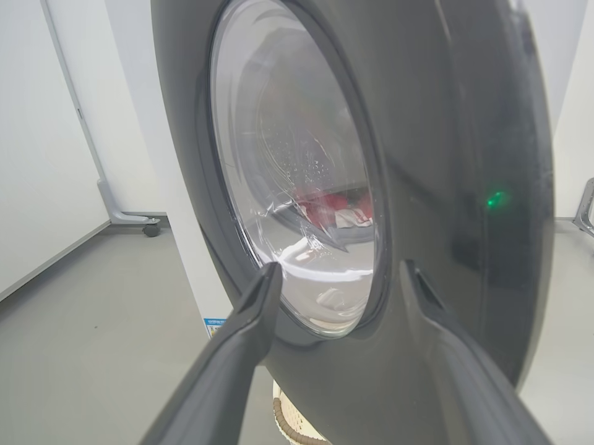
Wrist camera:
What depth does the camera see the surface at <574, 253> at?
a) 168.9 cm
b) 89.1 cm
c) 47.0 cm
b

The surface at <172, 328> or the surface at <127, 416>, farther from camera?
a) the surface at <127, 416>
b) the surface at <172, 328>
b

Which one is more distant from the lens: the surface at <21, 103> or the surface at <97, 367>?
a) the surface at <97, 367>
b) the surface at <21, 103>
b

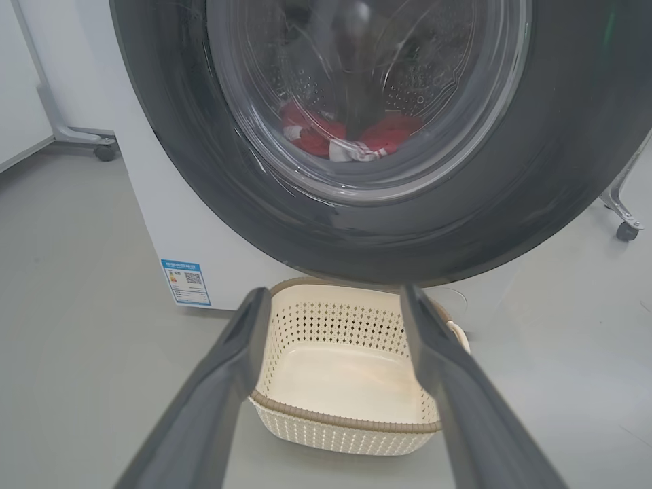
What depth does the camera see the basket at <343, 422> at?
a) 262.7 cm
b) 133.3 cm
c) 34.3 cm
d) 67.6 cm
c

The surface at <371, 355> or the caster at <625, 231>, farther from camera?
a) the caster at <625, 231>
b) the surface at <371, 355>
a

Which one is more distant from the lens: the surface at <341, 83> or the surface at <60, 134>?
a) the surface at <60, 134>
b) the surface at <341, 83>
a

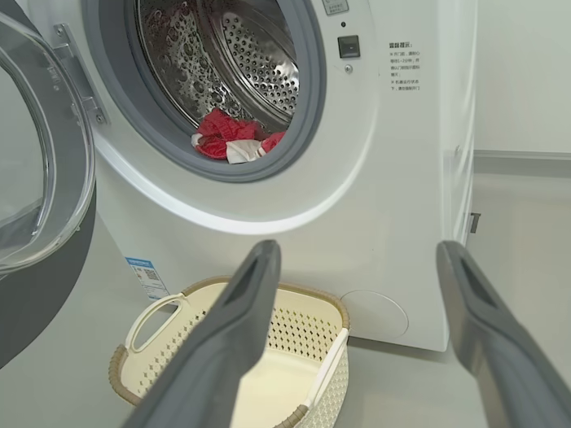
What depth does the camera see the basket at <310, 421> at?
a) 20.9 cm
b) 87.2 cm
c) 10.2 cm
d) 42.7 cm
d

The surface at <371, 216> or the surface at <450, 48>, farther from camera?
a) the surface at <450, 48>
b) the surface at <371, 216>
b

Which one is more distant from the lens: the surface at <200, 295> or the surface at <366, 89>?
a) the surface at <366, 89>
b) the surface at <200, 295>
b

